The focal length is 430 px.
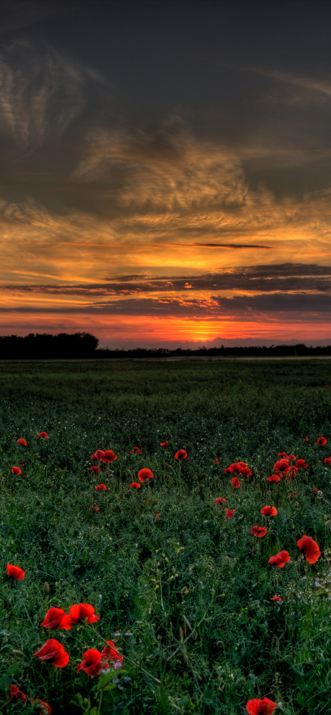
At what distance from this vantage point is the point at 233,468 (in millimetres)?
4195

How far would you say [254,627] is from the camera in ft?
8.09

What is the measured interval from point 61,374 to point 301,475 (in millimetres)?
16985

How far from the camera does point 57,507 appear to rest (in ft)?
13.4

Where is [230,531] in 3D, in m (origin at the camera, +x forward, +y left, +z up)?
(3.47, -0.52, -1.39)

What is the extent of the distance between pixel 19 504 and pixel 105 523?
93 cm

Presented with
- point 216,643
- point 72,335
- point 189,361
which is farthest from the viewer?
point 72,335

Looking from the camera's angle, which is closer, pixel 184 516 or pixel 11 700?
pixel 11 700

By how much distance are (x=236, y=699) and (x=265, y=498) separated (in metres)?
2.53

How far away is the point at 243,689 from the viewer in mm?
2109

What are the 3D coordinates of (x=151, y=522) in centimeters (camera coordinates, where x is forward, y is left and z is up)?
(364, 12, -138)

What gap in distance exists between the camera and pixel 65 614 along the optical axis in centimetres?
212

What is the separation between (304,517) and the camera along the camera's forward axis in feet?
12.6

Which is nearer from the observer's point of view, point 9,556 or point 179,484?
point 9,556

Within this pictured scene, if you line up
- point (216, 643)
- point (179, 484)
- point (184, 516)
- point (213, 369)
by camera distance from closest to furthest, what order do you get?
point (216, 643) → point (184, 516) → point (179, 484) → point (213, 369)

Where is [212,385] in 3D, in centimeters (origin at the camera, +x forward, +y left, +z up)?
(1434, -155, -93)

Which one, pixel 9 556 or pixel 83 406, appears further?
pixel 83 406

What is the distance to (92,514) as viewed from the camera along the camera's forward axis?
410cm

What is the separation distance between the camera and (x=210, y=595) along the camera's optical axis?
8.88 ft

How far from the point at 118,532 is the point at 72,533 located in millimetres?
436

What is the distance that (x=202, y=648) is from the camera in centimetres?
238

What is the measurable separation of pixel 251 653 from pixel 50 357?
46719 mm

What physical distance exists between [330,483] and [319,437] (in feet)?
4.97
